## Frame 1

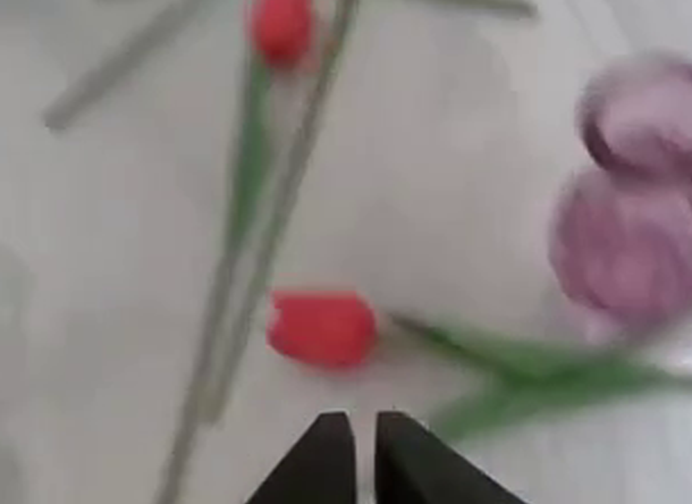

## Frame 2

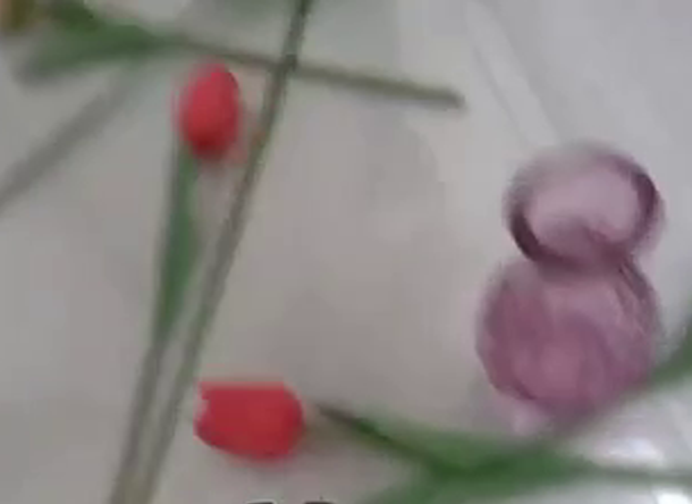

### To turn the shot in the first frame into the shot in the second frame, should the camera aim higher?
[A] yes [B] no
A

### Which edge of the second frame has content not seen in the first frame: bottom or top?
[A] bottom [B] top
B

